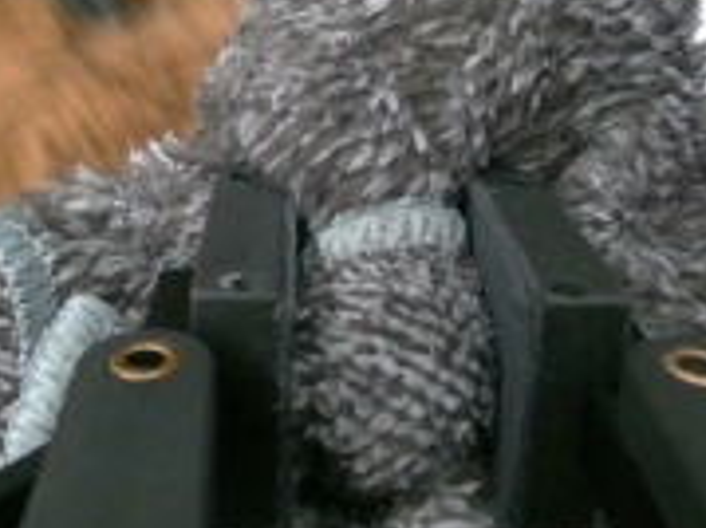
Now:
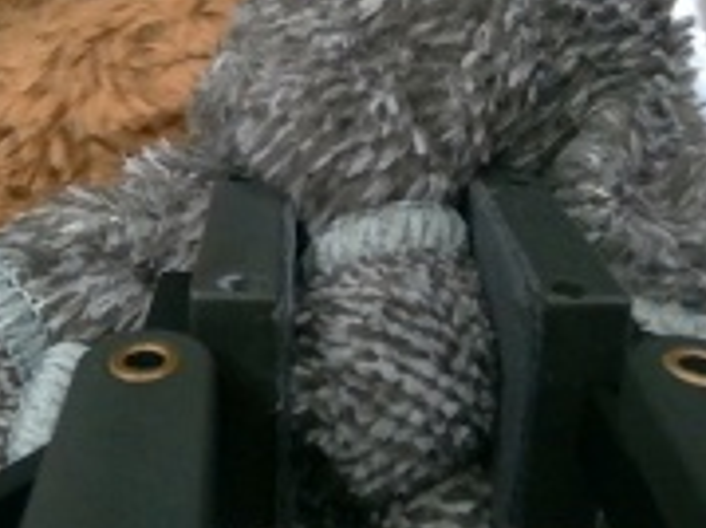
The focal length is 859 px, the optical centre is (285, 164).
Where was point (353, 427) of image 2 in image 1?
moved
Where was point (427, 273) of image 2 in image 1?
moved
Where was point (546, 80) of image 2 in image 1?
moved
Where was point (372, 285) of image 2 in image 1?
moved
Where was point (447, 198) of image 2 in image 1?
moved
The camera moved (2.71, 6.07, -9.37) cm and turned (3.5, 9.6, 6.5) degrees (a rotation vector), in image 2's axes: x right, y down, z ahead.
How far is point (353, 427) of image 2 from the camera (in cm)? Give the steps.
Same point in image 1: it moved, so can't triangulate
Depth ≈ 8.0 cm
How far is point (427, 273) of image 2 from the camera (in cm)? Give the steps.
Same point in image 1: it moved, so can't triangulate
Depth ≈ 8.7 cm
